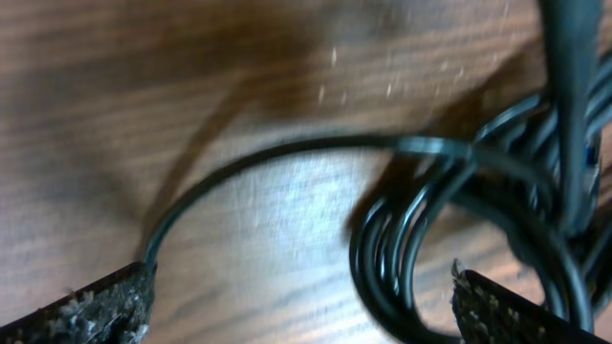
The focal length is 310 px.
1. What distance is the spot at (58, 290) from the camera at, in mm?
Approximately 118 mm.
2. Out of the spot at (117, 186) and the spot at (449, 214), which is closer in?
Pretty sure it's the spot at (117, 186).
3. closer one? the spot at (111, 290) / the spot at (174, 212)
The closer one is the spot at (111, 290).
